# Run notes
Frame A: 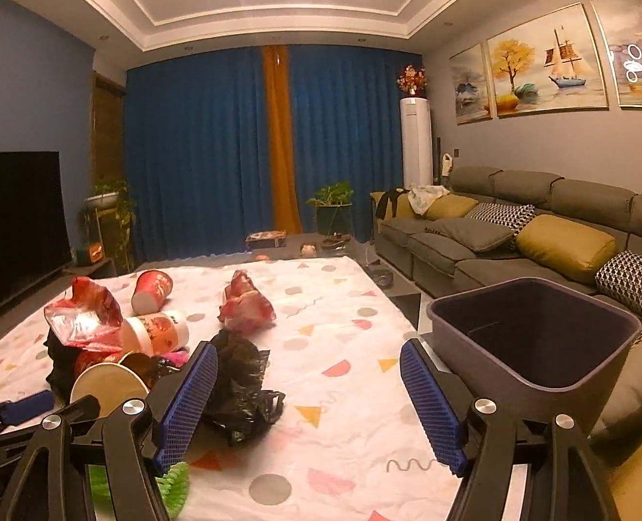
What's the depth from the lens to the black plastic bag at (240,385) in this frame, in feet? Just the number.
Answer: 0.7
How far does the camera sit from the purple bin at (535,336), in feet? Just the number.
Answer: 1.2
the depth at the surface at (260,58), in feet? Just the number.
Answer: 9.4
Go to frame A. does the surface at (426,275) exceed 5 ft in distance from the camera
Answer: yes
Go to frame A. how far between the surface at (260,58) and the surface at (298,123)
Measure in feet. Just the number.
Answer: 3.1
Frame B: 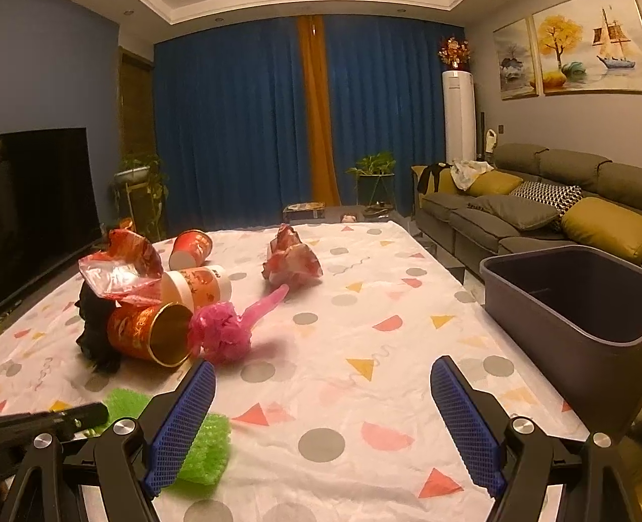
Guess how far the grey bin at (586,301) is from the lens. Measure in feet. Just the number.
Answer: 1.1
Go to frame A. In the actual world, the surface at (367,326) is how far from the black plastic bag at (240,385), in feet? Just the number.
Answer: 0.8
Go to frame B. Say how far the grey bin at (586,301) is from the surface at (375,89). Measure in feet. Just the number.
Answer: 10.8
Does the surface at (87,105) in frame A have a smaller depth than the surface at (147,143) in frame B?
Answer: yes
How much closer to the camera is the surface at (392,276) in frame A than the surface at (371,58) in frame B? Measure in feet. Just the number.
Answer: 5.5
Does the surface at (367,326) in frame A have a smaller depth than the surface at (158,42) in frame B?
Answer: yes
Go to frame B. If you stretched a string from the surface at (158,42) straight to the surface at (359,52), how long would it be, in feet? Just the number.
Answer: 7.6
